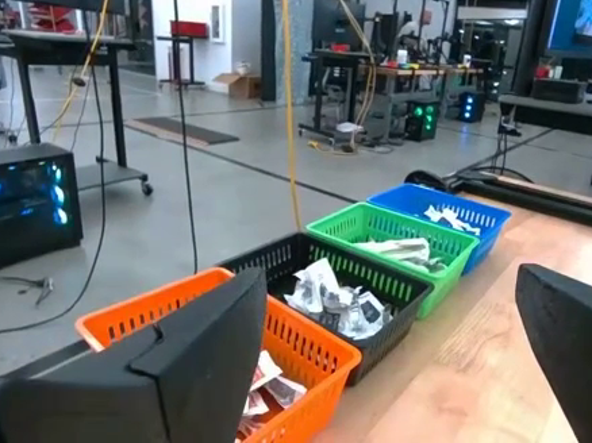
In the photo, the orange bin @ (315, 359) is found to the left of the gripper.
For the fingertips to be even with the orange bin, the arm must advance 14 centimetres.
